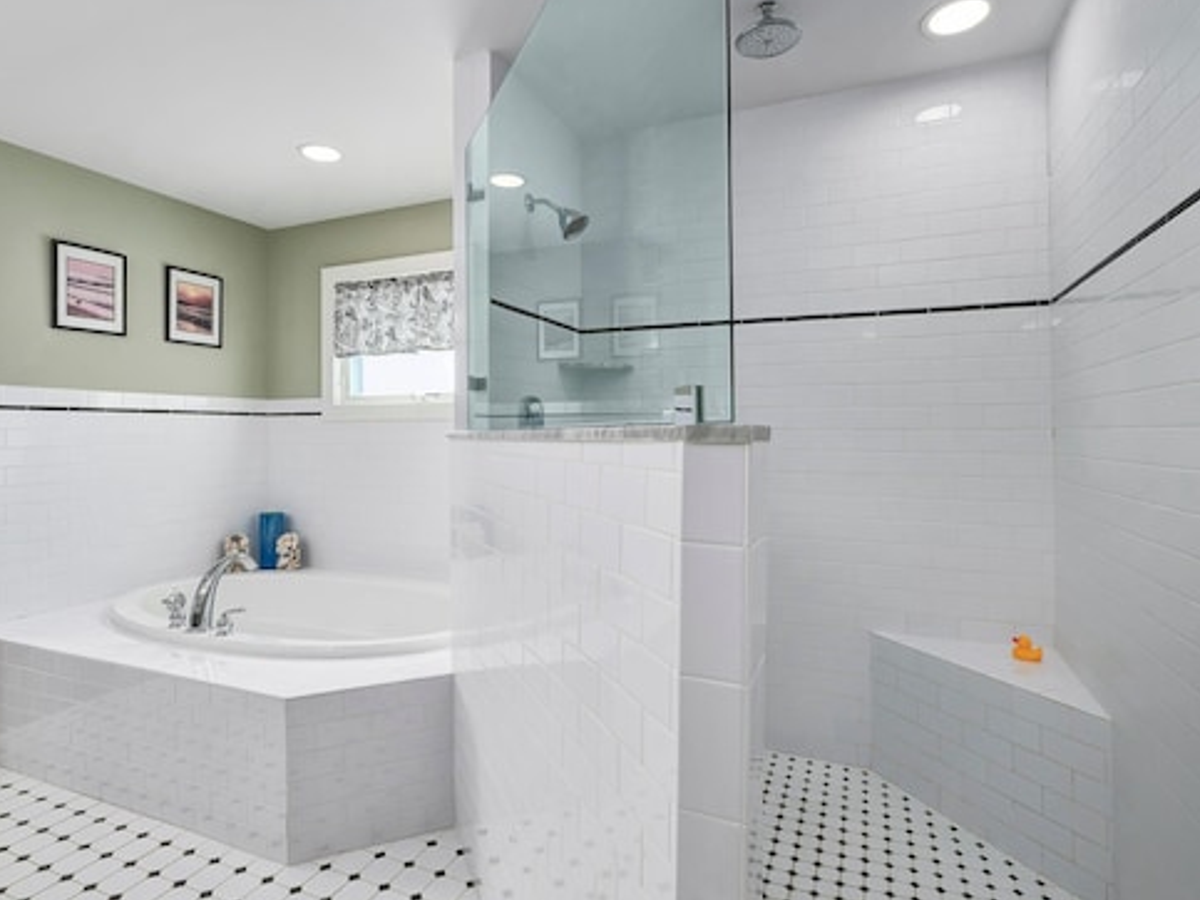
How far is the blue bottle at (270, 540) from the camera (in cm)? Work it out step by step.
Edge pixels: (273, 511), (268, 569)
Actual size ≈ 31.1 cm
Size in pixels = sqrt((273 - 268)^2 + (569 - 511)^2) = 58 px
Focal length ≈ 670 px
Depth = focal length * actual size / size in pixels = 670 * 31.1 / 58 = 359.3 cm
